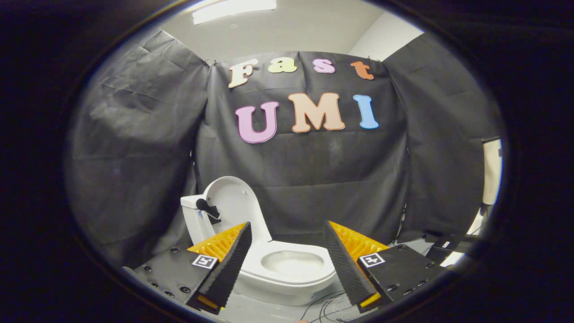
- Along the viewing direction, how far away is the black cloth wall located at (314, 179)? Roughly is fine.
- Measured from the camera, the black cloth wall located at (314, 179) is 89 cm away.
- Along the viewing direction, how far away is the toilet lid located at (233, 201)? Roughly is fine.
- Measured from the camera, the toilet lid located at (233, 201) is 62 cm away.
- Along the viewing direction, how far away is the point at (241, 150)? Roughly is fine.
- Measured from the camera, the point at (241, 150) is 91 cm away.
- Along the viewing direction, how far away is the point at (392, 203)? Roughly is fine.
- Measured from the camera, the point at (392, 203) is 86 cm away.
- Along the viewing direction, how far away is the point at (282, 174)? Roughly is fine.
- Measured from the camera, the point at (282, 174) is 90 cm away.
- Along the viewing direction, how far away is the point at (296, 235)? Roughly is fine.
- Measured from the camera, the point at (296, 235) is 88 cm away.
